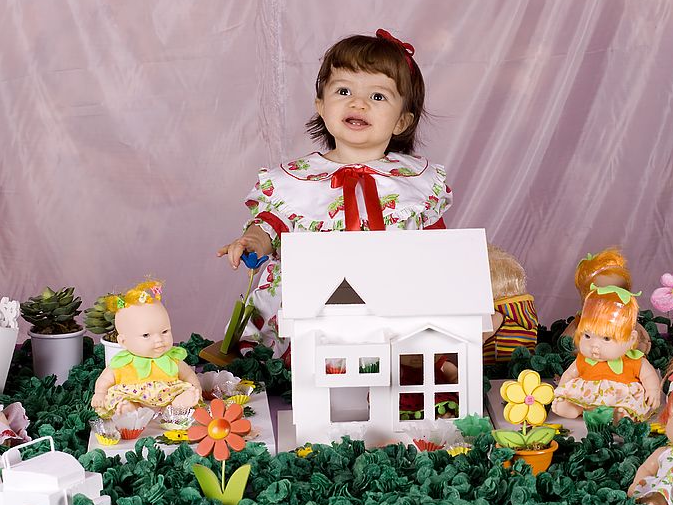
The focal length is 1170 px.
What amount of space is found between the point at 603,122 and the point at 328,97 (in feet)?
3.75

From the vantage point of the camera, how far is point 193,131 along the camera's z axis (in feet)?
11.7

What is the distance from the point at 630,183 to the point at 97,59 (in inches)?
64.6

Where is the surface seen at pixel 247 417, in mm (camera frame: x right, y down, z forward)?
(-173, 322, 2287)

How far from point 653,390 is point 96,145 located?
1.96m

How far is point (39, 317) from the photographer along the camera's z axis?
8.63 feet

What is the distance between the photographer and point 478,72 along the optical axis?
3.49m

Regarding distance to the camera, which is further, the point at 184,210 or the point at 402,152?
the point at 184,210

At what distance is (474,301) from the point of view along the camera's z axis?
6.78 feet

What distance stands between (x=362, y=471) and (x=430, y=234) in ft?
1.62

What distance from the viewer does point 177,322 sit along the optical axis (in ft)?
11.9

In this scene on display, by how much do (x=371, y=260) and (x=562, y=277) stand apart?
1.63 meters

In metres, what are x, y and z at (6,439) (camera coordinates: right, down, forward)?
(-0.60, 0.34, 2.13)

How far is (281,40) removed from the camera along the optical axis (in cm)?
348

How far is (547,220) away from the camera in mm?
3596

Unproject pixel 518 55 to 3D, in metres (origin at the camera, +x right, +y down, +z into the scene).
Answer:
(0.54, -0.58, 3.46)

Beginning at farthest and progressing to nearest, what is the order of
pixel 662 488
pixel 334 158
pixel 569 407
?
1. pixel 334 158
2. pixel 569 407
3. pixel 662 488

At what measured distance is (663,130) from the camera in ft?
11.4

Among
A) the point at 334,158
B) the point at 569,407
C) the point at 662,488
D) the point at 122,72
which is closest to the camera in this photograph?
the point at 662,488

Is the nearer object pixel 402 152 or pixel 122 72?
pixel 402 152

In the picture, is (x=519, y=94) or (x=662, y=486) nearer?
(x=662, y=486)

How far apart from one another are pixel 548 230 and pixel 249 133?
38.0 inches

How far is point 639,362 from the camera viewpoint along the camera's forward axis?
223 centimetres
